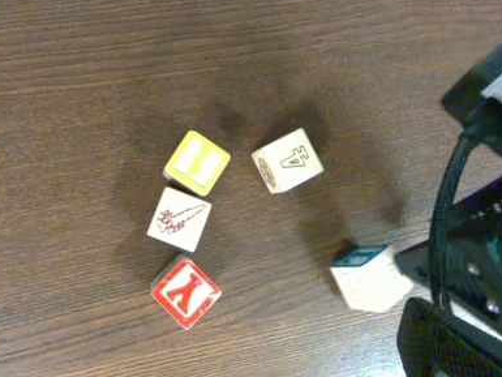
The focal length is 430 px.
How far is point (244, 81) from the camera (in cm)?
29.4
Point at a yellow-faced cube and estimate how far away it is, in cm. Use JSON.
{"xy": [197, 161], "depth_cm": 25.2}
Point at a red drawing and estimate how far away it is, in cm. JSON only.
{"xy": [179, 218], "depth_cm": 24.9}
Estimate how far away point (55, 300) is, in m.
0.266
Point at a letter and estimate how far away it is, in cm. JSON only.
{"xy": [286, 161], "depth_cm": 26.0}
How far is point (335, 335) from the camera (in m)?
0.284
